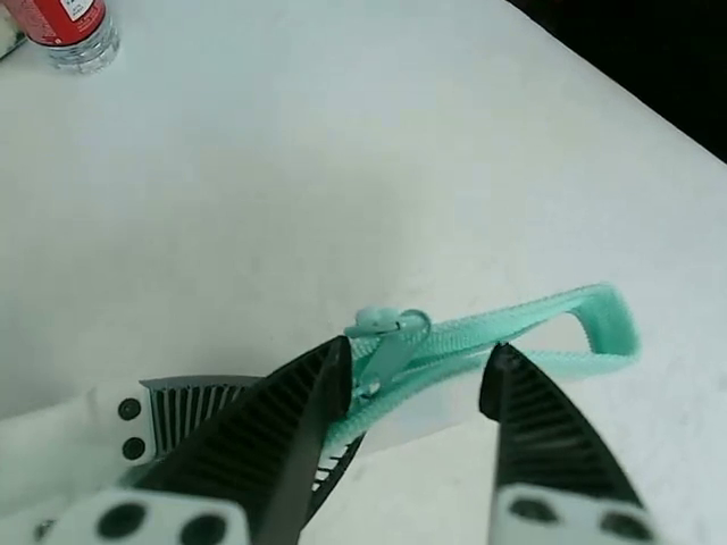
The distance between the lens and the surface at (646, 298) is 0.36 m.
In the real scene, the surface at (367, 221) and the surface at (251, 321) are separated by 0.10 m, point to point.
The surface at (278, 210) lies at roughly 0.36 m from the camera.
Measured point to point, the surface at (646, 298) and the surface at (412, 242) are 0.17 m apart.
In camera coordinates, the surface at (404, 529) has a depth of 0.31 m.
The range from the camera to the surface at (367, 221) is 0.36 m.
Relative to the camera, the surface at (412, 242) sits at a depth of 0.36 m.
